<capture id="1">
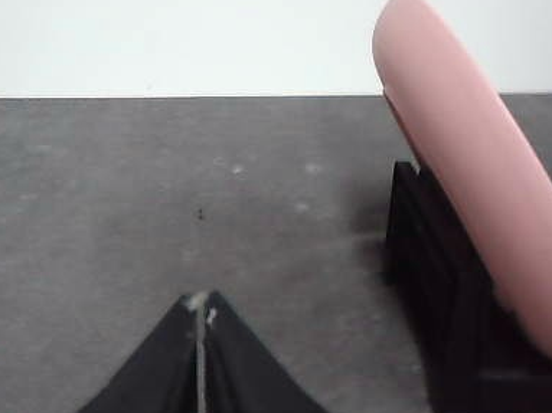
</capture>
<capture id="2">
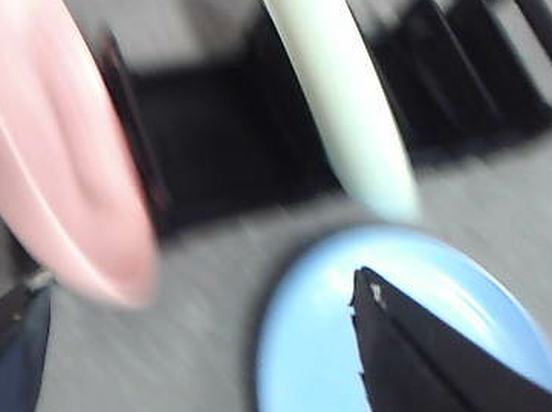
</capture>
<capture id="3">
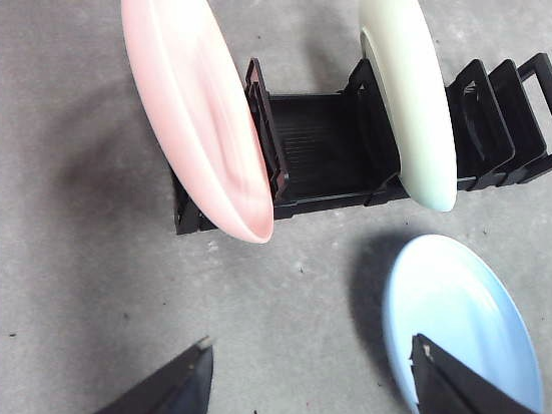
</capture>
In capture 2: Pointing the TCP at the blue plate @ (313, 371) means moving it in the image down.
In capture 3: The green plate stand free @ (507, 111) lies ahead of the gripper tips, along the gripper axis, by 39 centimeters.
